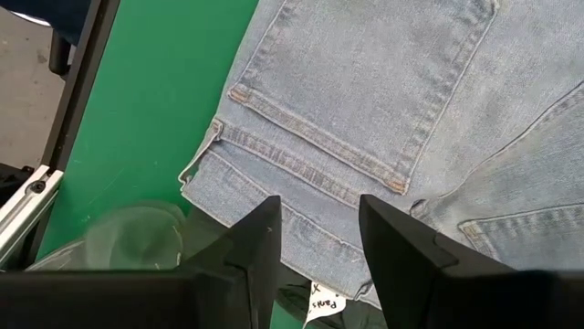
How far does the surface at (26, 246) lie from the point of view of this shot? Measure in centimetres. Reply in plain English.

The z-distance from the camera to the surface at (26, 246) is 26.8 centimetres.

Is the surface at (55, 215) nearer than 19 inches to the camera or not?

Yes

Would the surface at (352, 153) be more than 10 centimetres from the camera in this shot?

Yes

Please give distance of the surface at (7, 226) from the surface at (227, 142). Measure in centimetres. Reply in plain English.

The distance of the surface at (7, 226) from the surface at (227, 142) is about 18.6 centimetres.

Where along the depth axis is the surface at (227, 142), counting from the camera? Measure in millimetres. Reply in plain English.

The surface at (227, 142) sits 252 millimetres from the camera.

